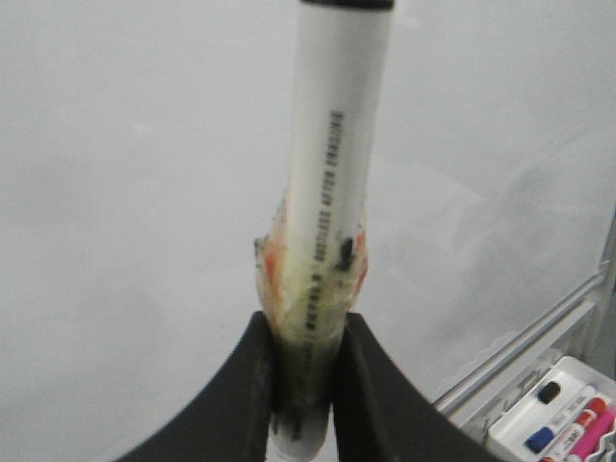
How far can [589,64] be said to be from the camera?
0.364 meters

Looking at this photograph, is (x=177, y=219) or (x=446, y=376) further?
(x=446, y=376)

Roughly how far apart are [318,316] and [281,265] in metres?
0.012

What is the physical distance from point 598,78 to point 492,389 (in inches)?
11.50

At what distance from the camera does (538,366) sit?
58.1cm

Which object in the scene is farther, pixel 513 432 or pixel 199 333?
pixel 513 432

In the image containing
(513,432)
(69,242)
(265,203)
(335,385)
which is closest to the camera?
(335,385)

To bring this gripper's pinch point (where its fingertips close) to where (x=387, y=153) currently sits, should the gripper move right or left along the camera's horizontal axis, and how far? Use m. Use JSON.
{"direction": "right", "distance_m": 0.040}

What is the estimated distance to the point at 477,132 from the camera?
0.933 feet

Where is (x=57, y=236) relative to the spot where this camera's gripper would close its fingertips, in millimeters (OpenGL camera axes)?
(-80, 25, -37)

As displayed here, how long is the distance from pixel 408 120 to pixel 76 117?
15.6 centimetres

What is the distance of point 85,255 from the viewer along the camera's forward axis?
0.162m

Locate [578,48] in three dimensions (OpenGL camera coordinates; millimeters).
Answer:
(193, 117, -342)

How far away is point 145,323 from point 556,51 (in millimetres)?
304

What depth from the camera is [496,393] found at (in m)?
0.459

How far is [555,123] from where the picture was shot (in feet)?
1.159

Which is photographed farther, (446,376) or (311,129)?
(446,376)

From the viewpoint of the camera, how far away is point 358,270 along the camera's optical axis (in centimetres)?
9.0

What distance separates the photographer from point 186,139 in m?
0.173

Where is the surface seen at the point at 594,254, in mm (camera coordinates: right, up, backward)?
(323, -48, -543)

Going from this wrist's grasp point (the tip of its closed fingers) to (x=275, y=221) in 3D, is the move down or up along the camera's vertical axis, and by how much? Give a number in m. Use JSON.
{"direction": "up", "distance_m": 0.031}

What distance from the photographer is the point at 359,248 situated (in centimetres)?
8.7

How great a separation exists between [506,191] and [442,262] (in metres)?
0.075

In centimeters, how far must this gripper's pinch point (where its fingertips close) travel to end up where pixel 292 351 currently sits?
2.2

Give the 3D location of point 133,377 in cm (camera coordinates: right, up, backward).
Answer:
(-7.1, -6.8, -19.5)

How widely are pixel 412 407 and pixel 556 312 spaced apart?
0.506 m

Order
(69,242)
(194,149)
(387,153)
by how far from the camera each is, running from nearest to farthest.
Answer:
(69,242) < (194,149) < (387,153)
